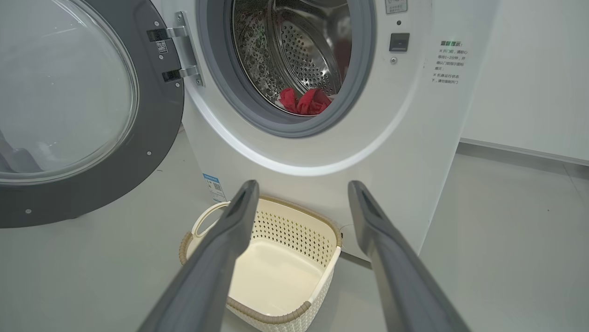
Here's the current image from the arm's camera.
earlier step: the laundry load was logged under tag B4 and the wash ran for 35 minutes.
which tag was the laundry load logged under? tag B4
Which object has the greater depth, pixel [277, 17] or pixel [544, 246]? pixel [277, 17]
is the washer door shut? no, it's wide open
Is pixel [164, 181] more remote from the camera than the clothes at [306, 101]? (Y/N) Y
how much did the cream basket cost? can't tell from the photo
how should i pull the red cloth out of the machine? pinch a loose fold and pull it out slowly so it doesn't snag on the door opening.
